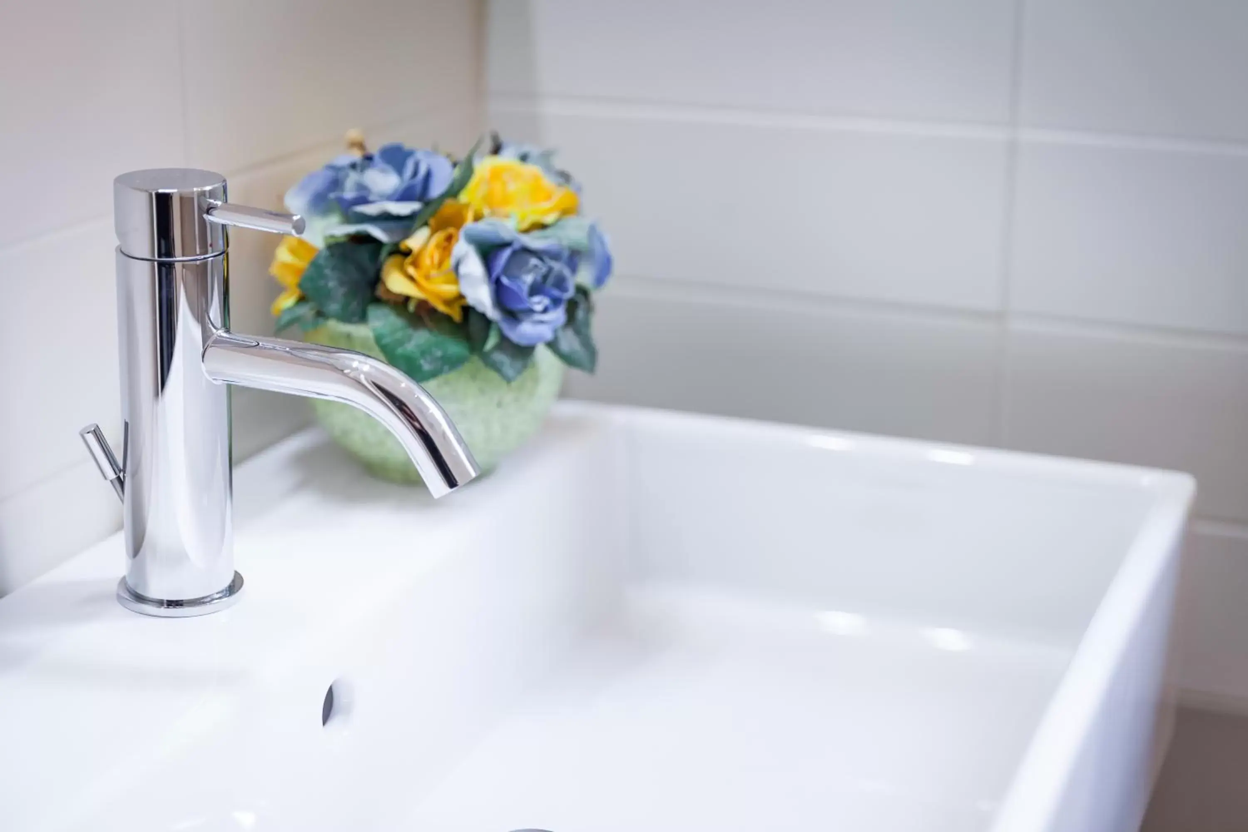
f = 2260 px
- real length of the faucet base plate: 5 cm
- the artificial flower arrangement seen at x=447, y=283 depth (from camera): 102 cm
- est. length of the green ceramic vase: 11 cm
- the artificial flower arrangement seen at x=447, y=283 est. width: 16 cm
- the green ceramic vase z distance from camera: 104 cm
